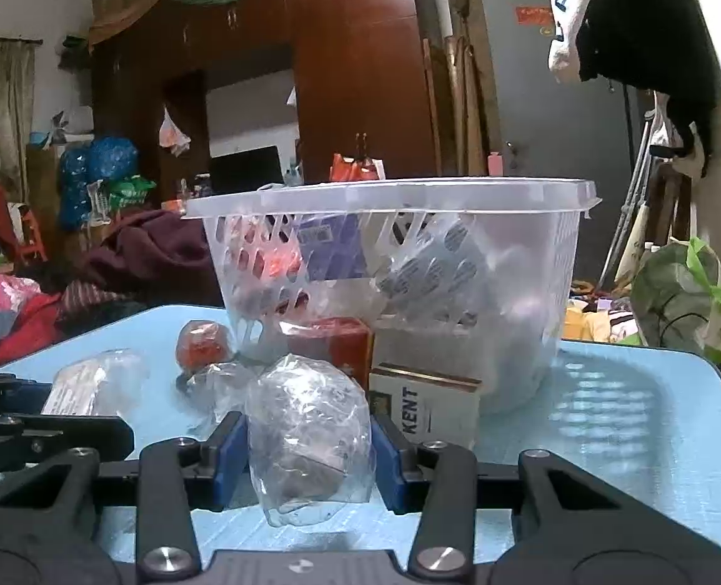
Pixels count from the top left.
Input: So which is further, the spot at pixel (417, 227) or the spot at pixel (561, 55)?
1. the spot at pixel (417, 227)
2. the spot at pixel (561, 55)
Output: 2
Input: I wonder if the spot at pixel (580, 459) is further away from the camera than the spot at pixel (26, 226).
1. Yes
2. No
Output: 2
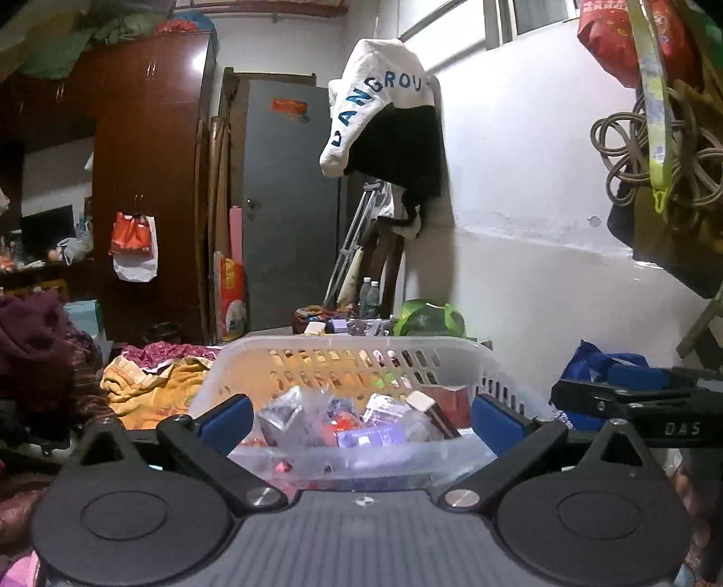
Input: So which is further, the spot at pixel (171, 203) or the spot at pixel (340, 228)?
1. the spot at pixel (340, 228)
2. the spot at pixel (171, 203)
Output: 1
Input: I wonder if the spot at pixel (138, 160) is further away from the camera than the spot at pixel (345, 366).
1. Yes
2. No
Output: 1
